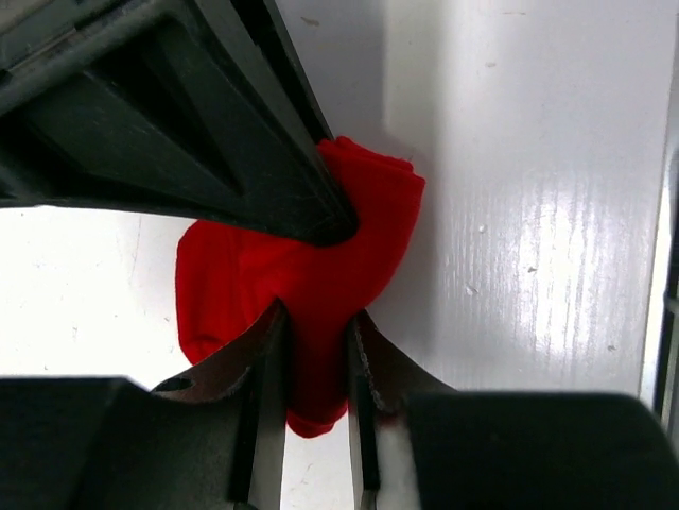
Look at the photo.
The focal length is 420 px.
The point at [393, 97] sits 140 mm from the camera.
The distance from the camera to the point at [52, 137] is 91 mm.
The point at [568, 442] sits 32 mm from the camera.
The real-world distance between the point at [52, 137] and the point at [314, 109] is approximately 69 mm.
